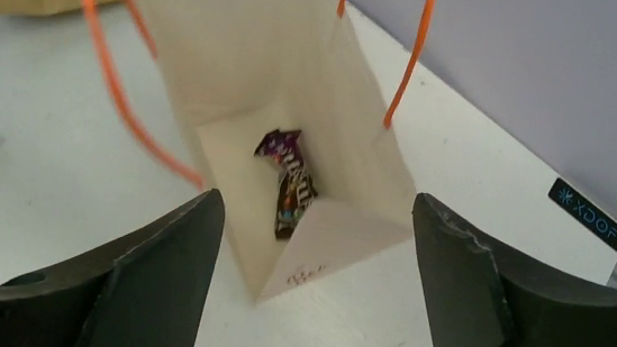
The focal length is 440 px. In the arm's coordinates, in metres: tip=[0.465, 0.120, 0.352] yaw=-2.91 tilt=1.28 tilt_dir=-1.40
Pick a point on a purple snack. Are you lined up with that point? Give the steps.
Purple snack: at (280, 146)
Spot straight below the gripper: (268, 288)
Gap right in the image ≈ 0.001 m
Gap up in the image ≈ 0.139 m
Image right, in the arm's axes = (cos(yaw), sin(yaw)) = (cos(-2.91), sin(-2.91)) = (-0.973, -0.230)
Image up, in the arm's axes = (-sin(yaw), cos(yaw)) = (0.230, -0.973)
Move = gap right · image right + gap up · image up = 0.001 · (-0.973, -0.230) + 0.139 · (0.230, -0.973) = (0.031, -0.135) m
New position = tip + move = (0.465, 0.120) + (0.031, -0.135) = (0.496, -0.015) m
Distance to move = √(0.031² + (-0.135)²) = 0.139 m
Lined up (within 0.02 m)? 0.139 ≥ 0.02, so no
